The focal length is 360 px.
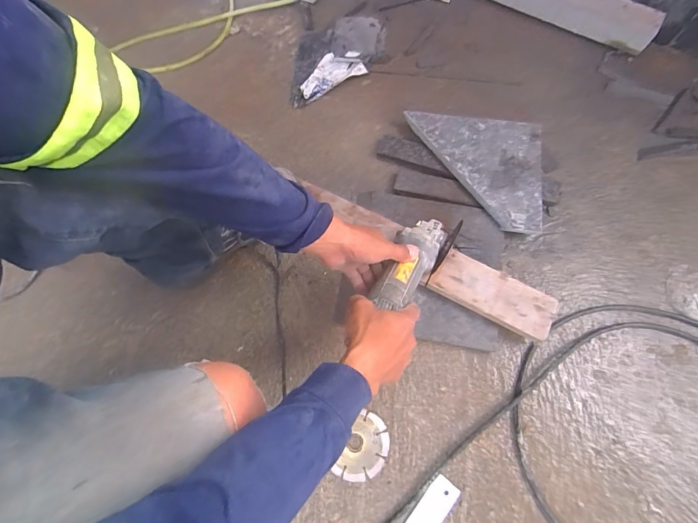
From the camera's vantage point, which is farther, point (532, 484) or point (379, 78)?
point (379, 78)

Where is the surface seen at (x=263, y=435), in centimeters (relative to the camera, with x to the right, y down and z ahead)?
(-7.6, 15.4, 31.6)

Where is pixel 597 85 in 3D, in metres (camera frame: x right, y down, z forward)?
(0.536, -0.381, 0.773)

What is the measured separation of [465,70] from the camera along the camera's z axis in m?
0.788

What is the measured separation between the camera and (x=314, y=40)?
0.802m

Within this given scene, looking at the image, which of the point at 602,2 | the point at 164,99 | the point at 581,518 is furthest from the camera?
the point at 602,2

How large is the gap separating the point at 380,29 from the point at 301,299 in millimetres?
660

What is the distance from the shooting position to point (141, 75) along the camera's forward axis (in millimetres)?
288

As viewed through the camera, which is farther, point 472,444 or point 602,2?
point 602,2

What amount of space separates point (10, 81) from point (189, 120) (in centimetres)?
12.5

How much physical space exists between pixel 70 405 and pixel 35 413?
0.033 meters

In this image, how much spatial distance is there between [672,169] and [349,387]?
2.605ft

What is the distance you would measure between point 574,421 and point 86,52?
29.91 inches

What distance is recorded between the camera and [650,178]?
70.4cm

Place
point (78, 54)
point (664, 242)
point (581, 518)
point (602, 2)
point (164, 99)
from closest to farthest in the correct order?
1. point (78, 54)
2. point (164, 99)
3. point (581, 518)
4. point (664, 242)
5. point (602, 2)

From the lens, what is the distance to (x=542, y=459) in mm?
567

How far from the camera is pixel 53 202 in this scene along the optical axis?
0.301 metres

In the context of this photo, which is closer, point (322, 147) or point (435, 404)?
point (435, 404)

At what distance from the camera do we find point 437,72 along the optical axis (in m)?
0.787

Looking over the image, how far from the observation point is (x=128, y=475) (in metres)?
0.303

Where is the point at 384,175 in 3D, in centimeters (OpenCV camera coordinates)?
(7.2, -17.4, 72.2)

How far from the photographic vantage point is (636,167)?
28.04 inches

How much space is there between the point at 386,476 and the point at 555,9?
1.010 m
